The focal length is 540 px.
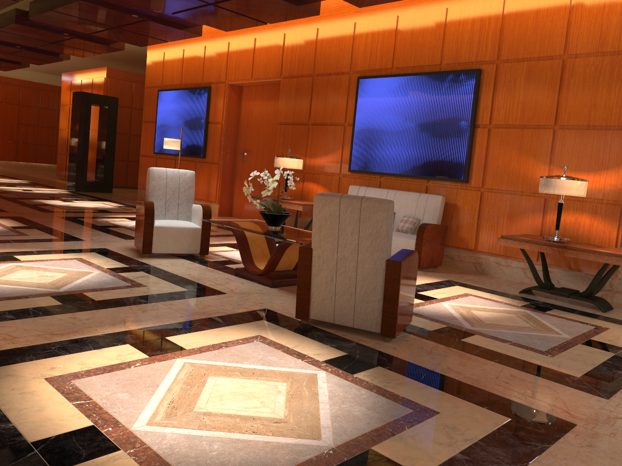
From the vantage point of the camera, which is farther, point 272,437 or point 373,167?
point 373,167

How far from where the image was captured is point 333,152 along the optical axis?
28.1ft

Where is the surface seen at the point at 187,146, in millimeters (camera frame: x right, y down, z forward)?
(-2595, -1372, 11354)

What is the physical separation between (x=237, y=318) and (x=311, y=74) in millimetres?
5968

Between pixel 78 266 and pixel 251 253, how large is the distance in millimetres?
1627

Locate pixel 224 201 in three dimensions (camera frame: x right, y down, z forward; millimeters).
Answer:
(-1741, -196, 10828)

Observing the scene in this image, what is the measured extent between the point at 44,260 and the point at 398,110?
4932mm

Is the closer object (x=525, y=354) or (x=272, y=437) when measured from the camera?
(x=272, y=437)

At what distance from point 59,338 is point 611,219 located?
5434mm

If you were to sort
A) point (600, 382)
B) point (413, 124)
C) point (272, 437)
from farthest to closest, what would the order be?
point (413, 124) > point (600, 382) > point (272, 437)

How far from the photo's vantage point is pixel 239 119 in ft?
35.6

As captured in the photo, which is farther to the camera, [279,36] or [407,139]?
[279,36]

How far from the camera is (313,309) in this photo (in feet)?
12.5

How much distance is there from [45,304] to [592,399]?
3.50 meters

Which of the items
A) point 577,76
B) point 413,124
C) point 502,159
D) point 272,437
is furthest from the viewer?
point 413,124

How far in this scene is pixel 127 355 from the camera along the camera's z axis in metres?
2.95

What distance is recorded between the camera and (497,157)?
6.68m

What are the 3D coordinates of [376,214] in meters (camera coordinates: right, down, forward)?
(0.43, 0.02, 3.49)

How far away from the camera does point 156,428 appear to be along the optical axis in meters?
2.19

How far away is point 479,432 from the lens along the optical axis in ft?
7.96

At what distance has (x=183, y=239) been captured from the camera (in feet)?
19.4

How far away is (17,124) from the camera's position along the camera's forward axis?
2290 centimetres

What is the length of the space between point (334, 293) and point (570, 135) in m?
3.92
